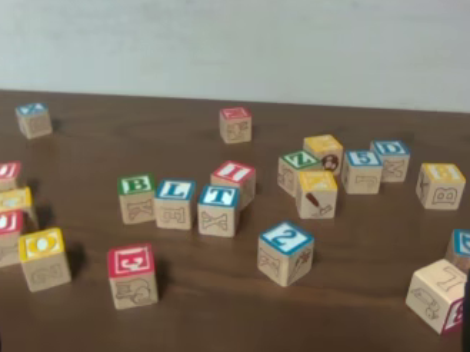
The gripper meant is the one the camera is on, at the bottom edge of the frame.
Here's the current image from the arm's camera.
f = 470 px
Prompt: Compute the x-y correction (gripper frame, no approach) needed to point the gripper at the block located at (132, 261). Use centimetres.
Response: Left: 6.5 centimetres; down: 11.2 centimetres.

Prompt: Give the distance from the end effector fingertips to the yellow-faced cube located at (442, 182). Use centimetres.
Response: Approx. 36.0 centimetres.

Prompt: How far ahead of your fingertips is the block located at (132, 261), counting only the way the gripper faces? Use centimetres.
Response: Approx. 18.9 centimetres.

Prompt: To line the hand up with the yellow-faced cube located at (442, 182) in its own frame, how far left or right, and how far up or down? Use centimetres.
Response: Right: 18.4 centimetres; down: 10.1 centimetres.

